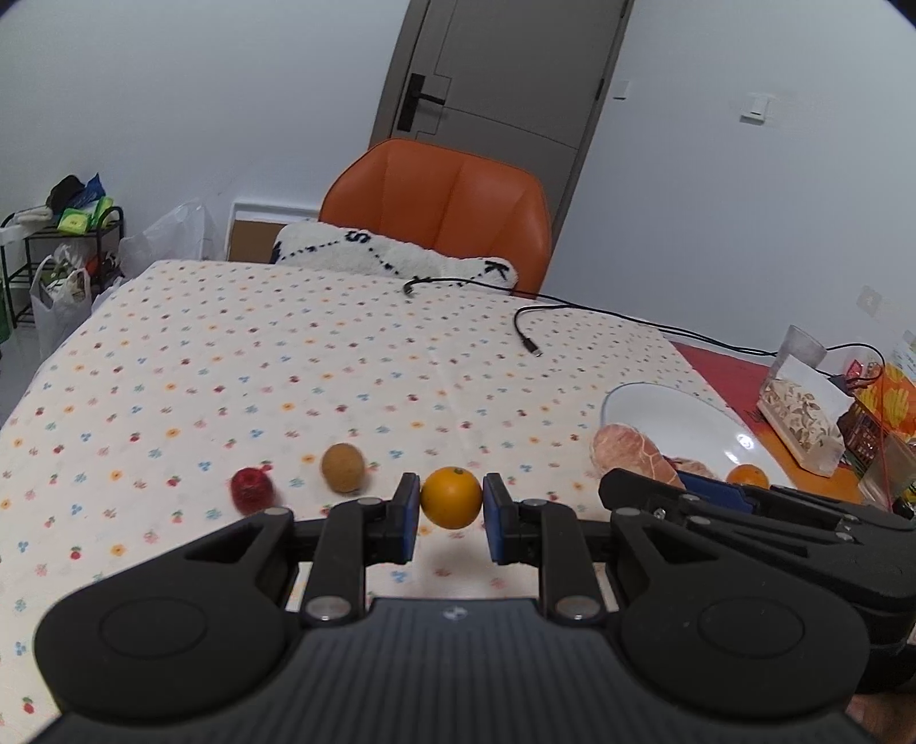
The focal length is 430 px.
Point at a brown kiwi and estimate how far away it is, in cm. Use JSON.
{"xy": [342, 467], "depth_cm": 21.5}
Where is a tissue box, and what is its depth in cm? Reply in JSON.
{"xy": [802, 418], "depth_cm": 40.7}
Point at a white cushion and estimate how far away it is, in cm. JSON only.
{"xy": [395, 252], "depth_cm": 76.9}
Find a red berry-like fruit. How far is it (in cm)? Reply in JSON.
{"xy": [252, 491], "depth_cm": 18.5}
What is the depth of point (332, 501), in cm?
21.7
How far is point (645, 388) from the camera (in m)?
0.346
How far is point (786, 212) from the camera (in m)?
0.749
